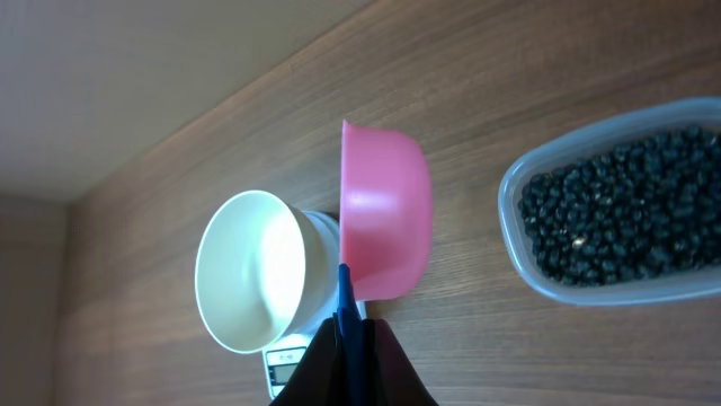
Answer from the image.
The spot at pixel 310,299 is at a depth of 35.2 cm.
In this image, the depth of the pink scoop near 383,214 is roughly 12.7 cm.
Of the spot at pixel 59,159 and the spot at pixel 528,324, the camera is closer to the spot at pixel 528,324.
